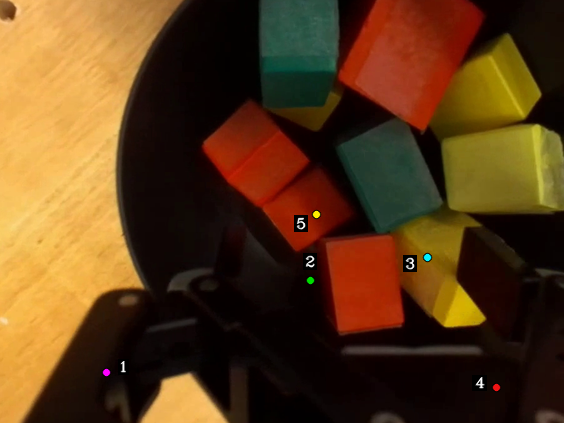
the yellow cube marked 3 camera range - 17.2 cm
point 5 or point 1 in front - point 1
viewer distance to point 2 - 22.2 cm
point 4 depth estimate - 8.7 cm
